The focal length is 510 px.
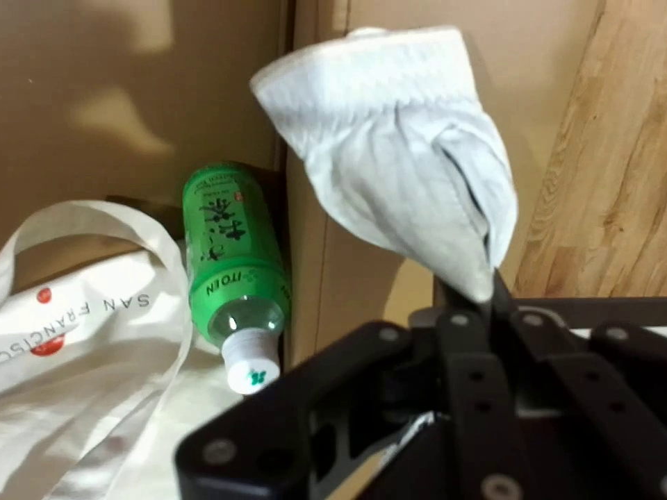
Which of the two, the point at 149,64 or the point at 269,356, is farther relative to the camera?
the point at 149,64

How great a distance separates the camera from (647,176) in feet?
3.45

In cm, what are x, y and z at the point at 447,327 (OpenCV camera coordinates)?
(2.8, 1.9, 12.4)

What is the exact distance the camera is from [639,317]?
115.4 centimetres

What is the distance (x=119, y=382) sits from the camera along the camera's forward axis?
1.221 ft

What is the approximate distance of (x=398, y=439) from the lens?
0.401ft

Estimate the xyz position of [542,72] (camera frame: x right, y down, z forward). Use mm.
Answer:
(82, -69, 193)

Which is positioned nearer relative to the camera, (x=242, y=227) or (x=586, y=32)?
(x=586, y=32)

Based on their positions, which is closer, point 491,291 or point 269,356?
point 491,291

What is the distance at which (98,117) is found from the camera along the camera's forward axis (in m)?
0.40

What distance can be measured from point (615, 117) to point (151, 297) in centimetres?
93.0

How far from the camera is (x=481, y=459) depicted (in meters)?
0.07

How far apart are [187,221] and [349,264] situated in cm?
21.2

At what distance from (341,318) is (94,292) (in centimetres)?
29.4

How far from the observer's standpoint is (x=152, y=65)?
393mm

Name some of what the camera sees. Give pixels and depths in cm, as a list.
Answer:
- white glove [402, 160]: 14.8 cm
- armrest [364, 285]: 23.3 cm

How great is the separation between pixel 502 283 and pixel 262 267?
8.15 inches

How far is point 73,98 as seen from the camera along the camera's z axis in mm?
394
